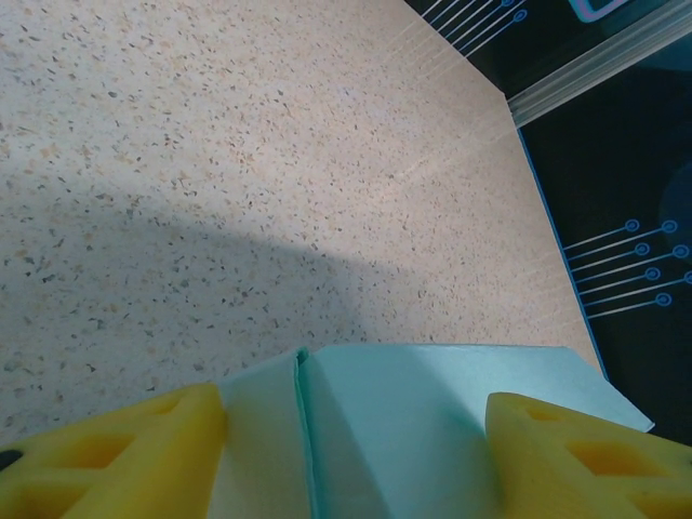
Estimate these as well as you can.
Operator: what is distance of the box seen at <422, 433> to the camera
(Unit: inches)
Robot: 3.3
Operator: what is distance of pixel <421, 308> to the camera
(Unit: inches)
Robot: 11.7
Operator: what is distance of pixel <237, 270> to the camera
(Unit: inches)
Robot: 7.8
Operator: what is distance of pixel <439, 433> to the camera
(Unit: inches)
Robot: 3.4
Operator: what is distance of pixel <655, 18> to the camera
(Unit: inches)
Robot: 23.0
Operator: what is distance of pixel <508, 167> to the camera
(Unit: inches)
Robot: 22.5
